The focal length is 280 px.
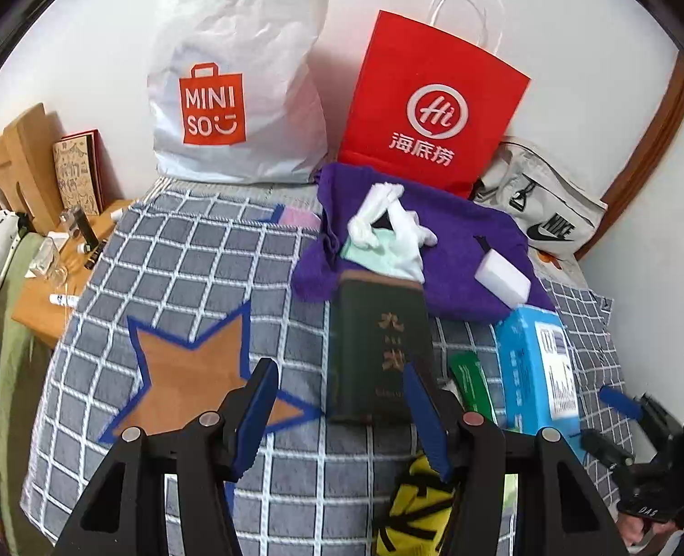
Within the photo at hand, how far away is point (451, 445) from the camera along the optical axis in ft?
0.21

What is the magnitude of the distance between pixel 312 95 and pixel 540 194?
409mm

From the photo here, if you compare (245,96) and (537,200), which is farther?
(537,200)

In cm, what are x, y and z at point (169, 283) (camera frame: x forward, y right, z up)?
(25.3, -18.1, -0.3)

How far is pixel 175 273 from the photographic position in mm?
262

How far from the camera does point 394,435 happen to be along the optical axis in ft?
0.72

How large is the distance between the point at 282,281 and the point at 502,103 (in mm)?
384

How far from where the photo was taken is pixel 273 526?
0.15m

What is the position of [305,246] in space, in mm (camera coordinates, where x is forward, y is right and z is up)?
(318, -42, 36)

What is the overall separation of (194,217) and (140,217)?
0.08 metres

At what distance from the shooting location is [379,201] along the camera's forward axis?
0.32 meters

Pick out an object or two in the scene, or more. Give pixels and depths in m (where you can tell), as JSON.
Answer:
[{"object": "purple towel", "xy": [464, 246], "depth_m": 0.398}, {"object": "white sponge block", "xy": [502, 276], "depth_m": 0.337}, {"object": "wooden side table", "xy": [60, 292]}, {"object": "dark green book", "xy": [377, 342], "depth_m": 0.204}, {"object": "mint cloth", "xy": [373, 253], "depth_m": 0.322}, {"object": "Miniso bag", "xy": [237, 92], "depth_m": 0.230}]

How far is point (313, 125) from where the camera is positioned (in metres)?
0.33

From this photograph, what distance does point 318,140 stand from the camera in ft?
1.19

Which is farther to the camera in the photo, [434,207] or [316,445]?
[434,207]

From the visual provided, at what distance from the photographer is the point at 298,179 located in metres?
0.37

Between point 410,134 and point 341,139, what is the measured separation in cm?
10.5

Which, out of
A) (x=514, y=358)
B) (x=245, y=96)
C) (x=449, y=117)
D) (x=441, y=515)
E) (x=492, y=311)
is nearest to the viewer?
(x=441, y=515)
